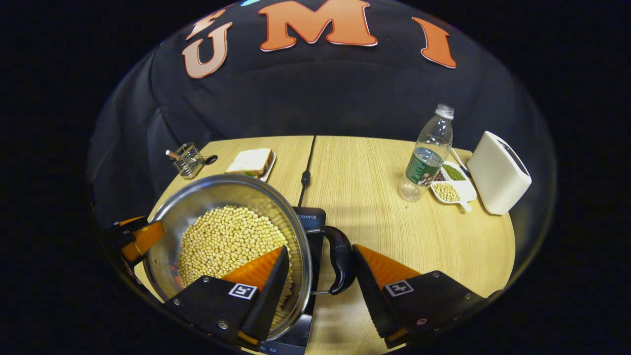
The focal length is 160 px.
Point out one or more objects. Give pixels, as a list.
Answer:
- induction cooktop (311, 217)
- sandwich (250, 161)

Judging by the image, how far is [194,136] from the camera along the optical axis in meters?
0.618
